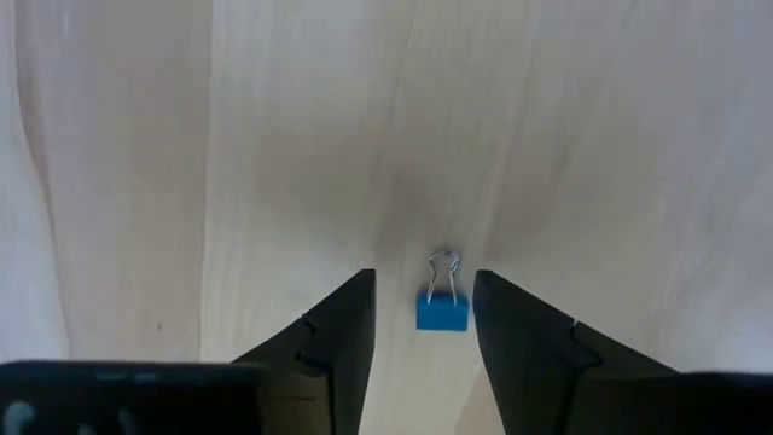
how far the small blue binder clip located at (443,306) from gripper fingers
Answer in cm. 1.7 cm.
